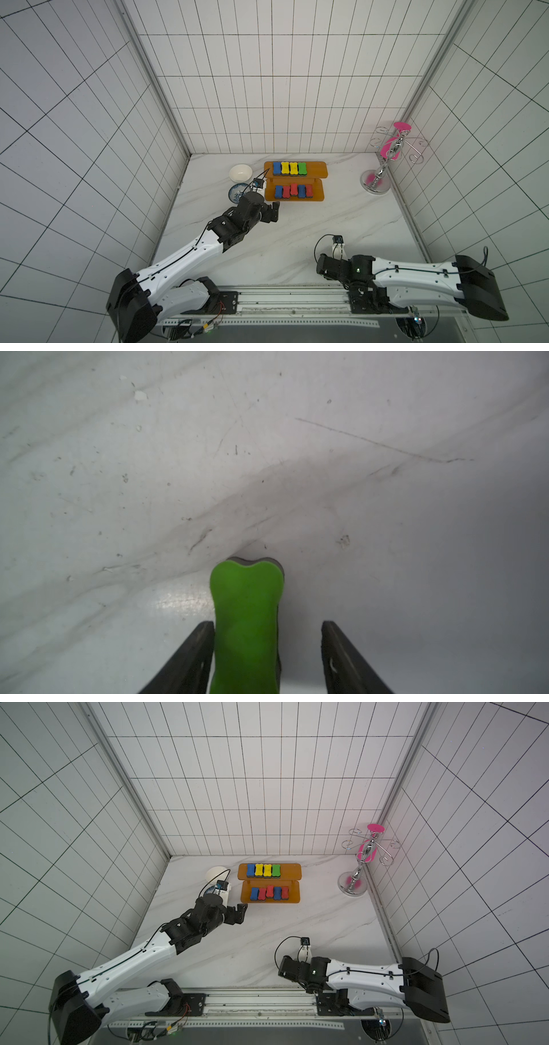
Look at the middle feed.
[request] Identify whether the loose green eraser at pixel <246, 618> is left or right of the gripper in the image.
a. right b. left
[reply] b
